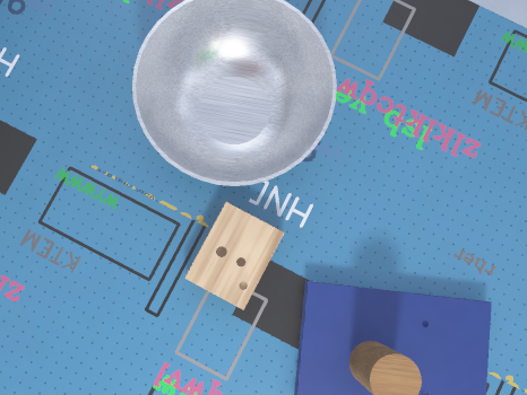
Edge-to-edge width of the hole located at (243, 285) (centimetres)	0.7 cm
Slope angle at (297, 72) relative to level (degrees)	52°
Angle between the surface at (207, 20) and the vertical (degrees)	24°
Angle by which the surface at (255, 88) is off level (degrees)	2°
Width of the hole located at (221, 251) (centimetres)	1.0 cm
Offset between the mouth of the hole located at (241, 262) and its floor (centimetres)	0.8 cm
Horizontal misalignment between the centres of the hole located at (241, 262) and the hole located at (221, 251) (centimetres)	2.0 cm
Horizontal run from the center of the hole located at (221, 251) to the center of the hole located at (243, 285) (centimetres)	3.6 cm
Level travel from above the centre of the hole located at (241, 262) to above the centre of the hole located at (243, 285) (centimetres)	2.1 cm
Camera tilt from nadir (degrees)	9°
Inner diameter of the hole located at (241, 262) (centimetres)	0.8 cm
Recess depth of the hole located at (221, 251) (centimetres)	0.8 cm
